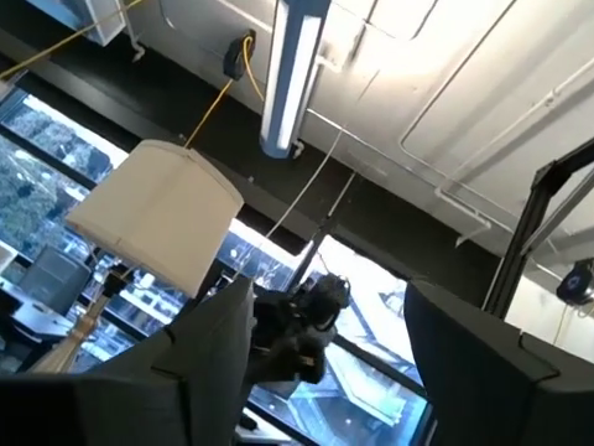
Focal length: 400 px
d(the spot at (178, 37), the spot at (352, 35)) (metres): 1.70
d(the spot at (24, 252), the spot at (329, 183)) (metres): 2.65
d(the spot at (165, 55), the spot at (149, 292)) (metres): 2.21
the spot at (24, 252) camera depth (metres): 3.25
